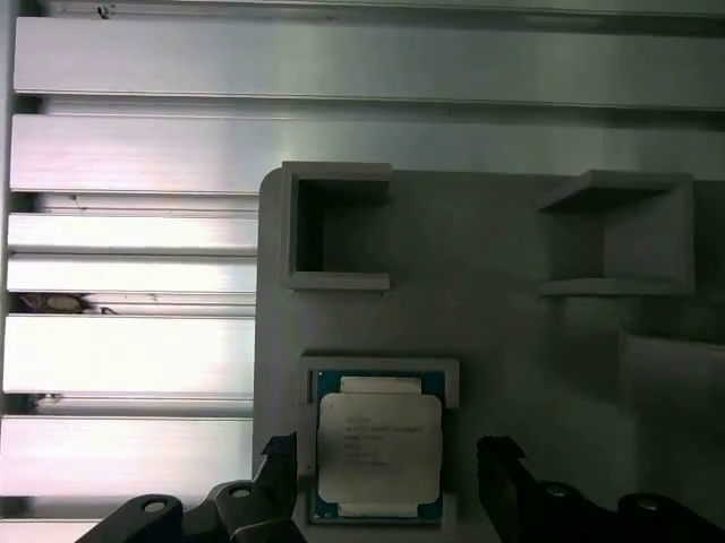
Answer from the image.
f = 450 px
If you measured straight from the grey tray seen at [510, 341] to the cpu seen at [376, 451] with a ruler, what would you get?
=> Approx. 0.07 m.
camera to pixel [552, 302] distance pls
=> Approx. 0.17 m.
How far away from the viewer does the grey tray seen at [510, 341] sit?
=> Approx. 0.17 m.
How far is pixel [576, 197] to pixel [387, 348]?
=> Approx. 0.09 m.
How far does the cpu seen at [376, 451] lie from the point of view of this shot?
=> Approx. 0.16 m.
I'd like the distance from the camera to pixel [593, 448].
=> Approx. 0.17 m.
